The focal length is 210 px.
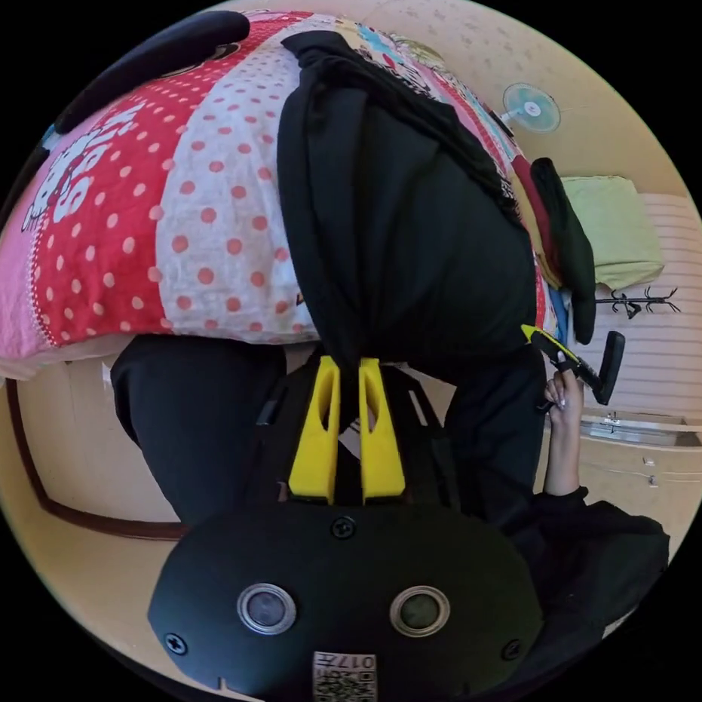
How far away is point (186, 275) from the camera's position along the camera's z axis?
0.325ft

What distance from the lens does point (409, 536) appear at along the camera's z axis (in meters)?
0.041

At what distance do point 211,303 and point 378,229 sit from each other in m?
0.123

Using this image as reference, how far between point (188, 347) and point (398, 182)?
0.208m

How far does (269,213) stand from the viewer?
114 millimetres

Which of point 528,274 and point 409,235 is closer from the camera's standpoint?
point 409,235

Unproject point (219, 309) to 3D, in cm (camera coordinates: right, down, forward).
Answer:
(-8.4, -2.8, 12.1)

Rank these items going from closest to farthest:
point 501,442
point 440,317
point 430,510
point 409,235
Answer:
point 430,510, point 409,235, point 440,317, point 501,442

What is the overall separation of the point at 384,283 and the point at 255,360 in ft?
0.391

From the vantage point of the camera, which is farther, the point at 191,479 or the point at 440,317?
the point at 440,317

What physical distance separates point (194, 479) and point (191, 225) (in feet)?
0.538

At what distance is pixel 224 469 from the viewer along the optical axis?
0.395 ft

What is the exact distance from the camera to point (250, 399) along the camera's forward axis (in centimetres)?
14.9

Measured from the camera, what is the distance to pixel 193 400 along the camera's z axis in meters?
0.120

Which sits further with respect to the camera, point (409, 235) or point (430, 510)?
point (409, 235)

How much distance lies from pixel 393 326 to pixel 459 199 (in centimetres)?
18.0

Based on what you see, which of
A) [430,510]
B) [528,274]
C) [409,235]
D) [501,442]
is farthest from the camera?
[501,442]

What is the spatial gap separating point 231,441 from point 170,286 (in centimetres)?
11.0

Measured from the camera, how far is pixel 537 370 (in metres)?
0.447

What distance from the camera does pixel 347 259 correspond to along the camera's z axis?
12.6cm

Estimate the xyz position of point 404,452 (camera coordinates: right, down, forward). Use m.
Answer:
(0.020, 0.037, 0.071)

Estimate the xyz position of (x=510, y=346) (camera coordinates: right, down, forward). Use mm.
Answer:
(316, -13, 355)

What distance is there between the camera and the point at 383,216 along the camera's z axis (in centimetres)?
13.8
